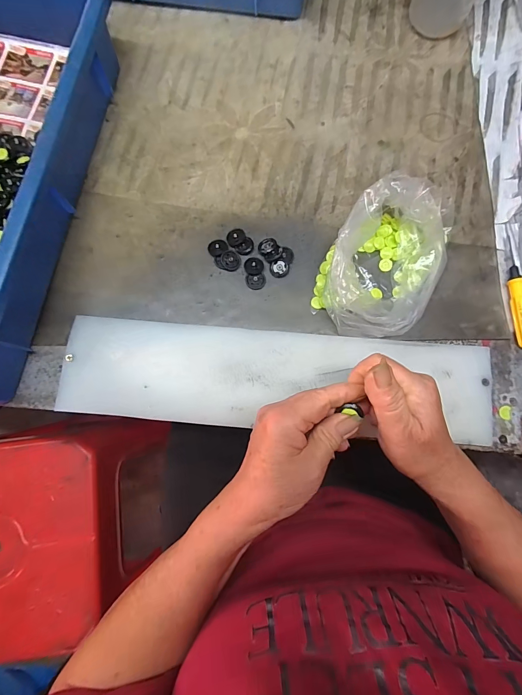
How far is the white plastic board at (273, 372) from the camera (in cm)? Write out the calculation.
Endpoints: (62, 364), (492, 396)
Real span: about 40.8 cm
Apparent span = sqrt((492 - 62)^2 + (396 - 364)^2) = 431 px
Focal length: about 330 px
Distance = focal length * real span / apparent span = 330 * 40.8 / 431 = 31.2 cm
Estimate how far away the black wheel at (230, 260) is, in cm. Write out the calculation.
Endpoints: (231, 249), (231, 272)
Real span: about 2.3 cm
Apparent span = 272 - 249 = 23 px
Distance = focal length * real span / apparent span = 330 * 2.3 / 23 = 33.0 cm
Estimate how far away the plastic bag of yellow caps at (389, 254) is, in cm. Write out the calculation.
Endpoints: (425, 179), (346, 336)
Real span: about 16.6 cm
Apparent span = sqrt((425 - 346)^2 + (336 - 179)^2) = 176 px
Distance = focal length * real span / apparent span = 330 * 16.6 / 176 = 31.1 cm
